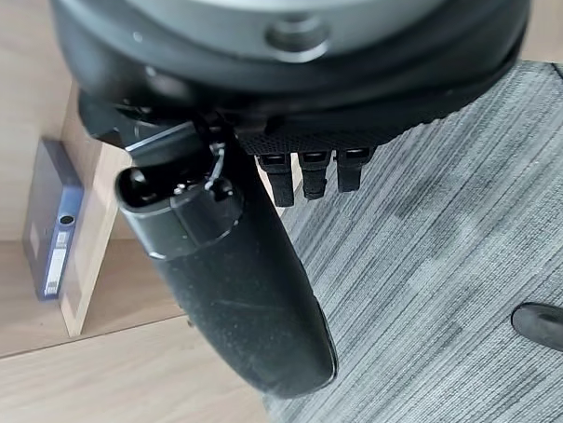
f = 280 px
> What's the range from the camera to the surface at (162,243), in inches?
Approximately 2.4in.
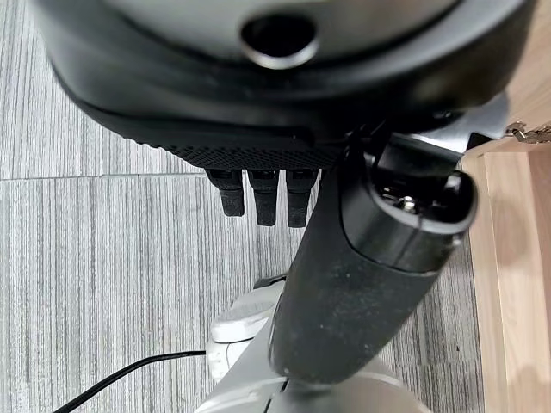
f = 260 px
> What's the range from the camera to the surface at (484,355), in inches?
Approximately 23.3in.
